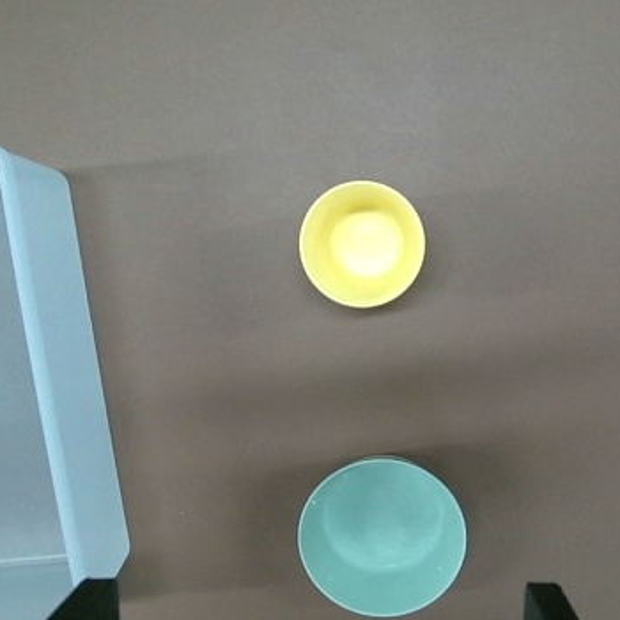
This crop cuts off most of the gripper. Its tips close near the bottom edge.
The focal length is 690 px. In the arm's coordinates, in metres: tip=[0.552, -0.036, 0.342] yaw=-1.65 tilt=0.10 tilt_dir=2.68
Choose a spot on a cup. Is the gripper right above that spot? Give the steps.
Cup: at (364, 243)
Spot straight below the gripper: (371, 333)
Offset right in the image ≈ -0.004 m
Offset up in the image ≈ 0.066 m
Image right, in the arm's axes = (cos(yaw), sin(yaw)) = (cos(-1.65), sin(-1.65)) = (-0.079, -0.997)
Image up, in the arm's axes = (-sin(yaw), cos(yaw)) = (0.997, -0.079)
Move = offset right × image right + offset up × image up = -0.004 × (-0.079, -0.997) + 0.066 × (0.997, -0.079) = (0.066, -0.001) m
Goal = tip + move = (0.552, -0.036) + (0.066, -0.001) = (0.618, -0.037) m
Length of the move = √(0.066² + (-0.001)²) = 0.066 m
Lined up (within 0.02 m)? 0.066 ≥ 0.02, so no
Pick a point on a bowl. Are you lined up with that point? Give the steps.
Bowl: at (381, 535)
Spot straight below the gripper: (371, 333)
Offset right in the image ≈ 0.004 m
Offset up in the image ≈ -0.160 m
Image right, in the arm's axes = (cos(yaw), sin(yaw)) = (cos(-1.65), sin(-1.65)) = (-0.079, -0.997)
Image up, in the arm's axes = (-sin(yaw), cos(yaw)) = (0.997, -0.079)
Move = offset right × image right + offset up × image up = 0.004 × (-0.079, -0.997) + (-0.160) × (0.997, -0.079) = (-0.160, 0.009) m
Goal = tip + move = (0.552, -0.036) + (-0.160, 0.009) = (0.392, -0.027) m
Length of the move = √((-0.160)² + 0.009²) = 0.160 m
Lined up (within 0.02 m)? 0.160 ≥ 0.02, so no
